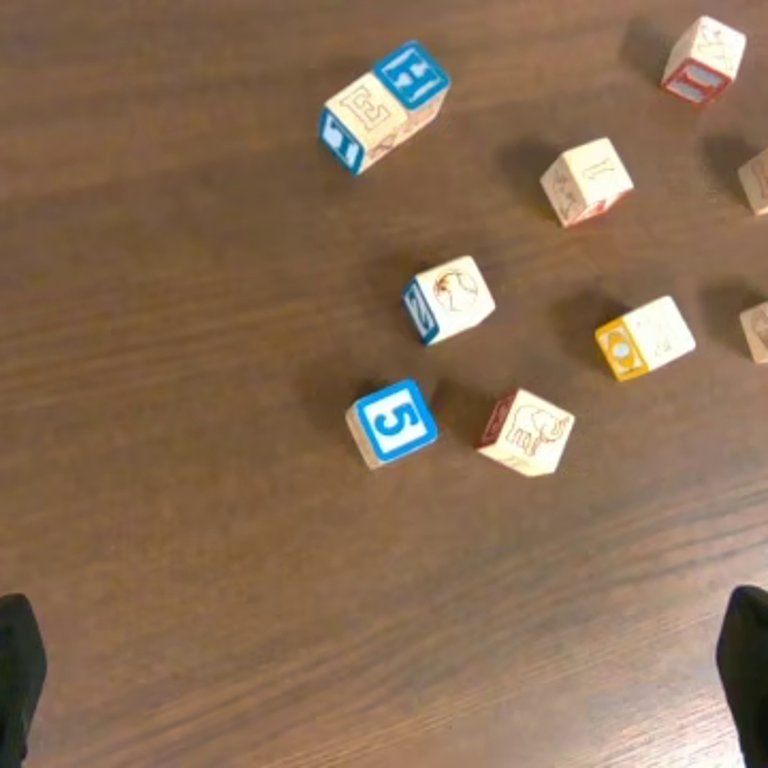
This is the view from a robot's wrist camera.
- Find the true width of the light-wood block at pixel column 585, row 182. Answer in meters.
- It's about 0.041 meters across.
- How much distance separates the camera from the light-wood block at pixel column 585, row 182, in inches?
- That's 14.0 inches.
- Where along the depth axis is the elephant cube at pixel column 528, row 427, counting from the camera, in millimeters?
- The depth is 321 millimeters.
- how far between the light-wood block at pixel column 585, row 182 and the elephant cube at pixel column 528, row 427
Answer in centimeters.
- approx 13.4 centimeters
